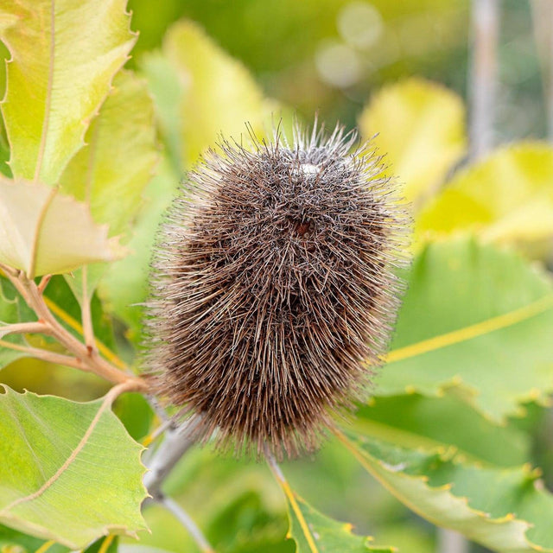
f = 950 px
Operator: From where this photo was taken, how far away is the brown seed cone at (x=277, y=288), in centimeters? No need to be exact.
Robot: 28 centimeters
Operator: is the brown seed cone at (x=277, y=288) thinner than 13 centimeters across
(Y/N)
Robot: Y
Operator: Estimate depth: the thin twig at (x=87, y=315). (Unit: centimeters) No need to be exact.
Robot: 30 centimeters
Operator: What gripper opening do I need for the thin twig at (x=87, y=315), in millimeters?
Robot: 3 millimeters
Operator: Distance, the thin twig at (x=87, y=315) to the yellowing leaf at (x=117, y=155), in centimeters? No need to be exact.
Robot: 5 centimeters
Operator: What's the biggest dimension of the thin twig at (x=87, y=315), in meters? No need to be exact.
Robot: 0.03 meters
